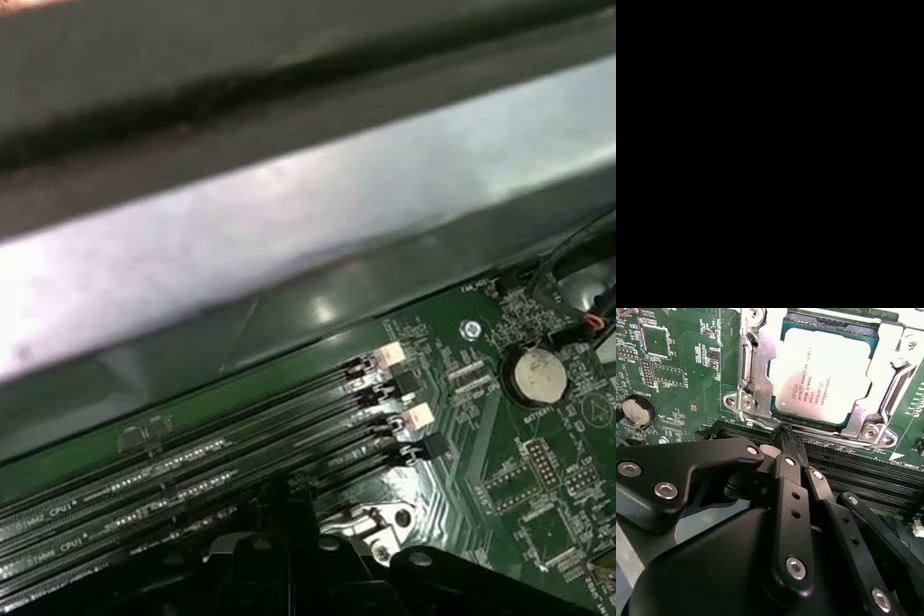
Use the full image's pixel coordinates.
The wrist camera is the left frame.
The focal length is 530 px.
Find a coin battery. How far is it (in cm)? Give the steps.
Position in the image: (537, 372)
Edges: (499, 376), (567, 376)
Span in pixels = 567 − 499 = 68 px
Actual span ≈ 2.3 cm
Distance from the camera = focal length × actual span / span in pixels = 530 × 2.3 / 68 = 17.9 cm
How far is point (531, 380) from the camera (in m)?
0.184
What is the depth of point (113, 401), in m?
0.152
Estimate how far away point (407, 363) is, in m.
0.168
